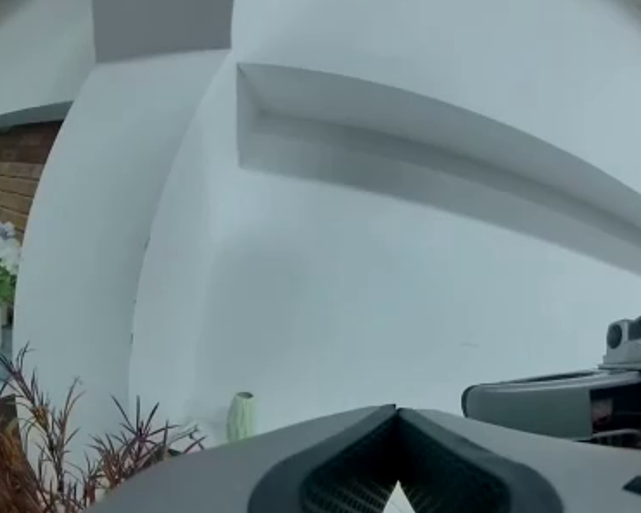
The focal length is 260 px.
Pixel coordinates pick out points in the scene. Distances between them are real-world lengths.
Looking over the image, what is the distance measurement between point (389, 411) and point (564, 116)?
66.5 cm

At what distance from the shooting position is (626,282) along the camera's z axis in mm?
427

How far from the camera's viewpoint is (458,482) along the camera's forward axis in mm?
52

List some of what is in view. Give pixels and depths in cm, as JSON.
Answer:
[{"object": "small green vase", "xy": [242, 417], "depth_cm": 43.8}]

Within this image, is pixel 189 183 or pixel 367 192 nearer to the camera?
pixel 189 183

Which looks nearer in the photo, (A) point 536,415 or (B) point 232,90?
(A) point 536,415

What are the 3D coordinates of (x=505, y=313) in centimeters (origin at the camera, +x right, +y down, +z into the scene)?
(41.0, 12.9, 47.9)

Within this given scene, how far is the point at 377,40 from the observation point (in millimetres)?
433

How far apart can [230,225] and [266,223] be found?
0.08m

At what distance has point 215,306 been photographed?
0.56 metres

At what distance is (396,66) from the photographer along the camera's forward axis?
0.42 metres

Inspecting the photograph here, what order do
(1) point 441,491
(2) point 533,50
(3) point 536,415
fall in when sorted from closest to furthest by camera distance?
1. (1) point 441,491
2. (3) point 536,415
3. (2) point 533,50

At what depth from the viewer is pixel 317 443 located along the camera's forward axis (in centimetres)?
7.1

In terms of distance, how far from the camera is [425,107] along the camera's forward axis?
433 millimetres

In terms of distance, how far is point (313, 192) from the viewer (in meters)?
0.57

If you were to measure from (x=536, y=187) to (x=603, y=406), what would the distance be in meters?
0.65

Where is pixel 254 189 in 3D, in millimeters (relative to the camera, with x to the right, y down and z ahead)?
(-146, -147, 586)

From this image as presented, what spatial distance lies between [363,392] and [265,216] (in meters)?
0.42
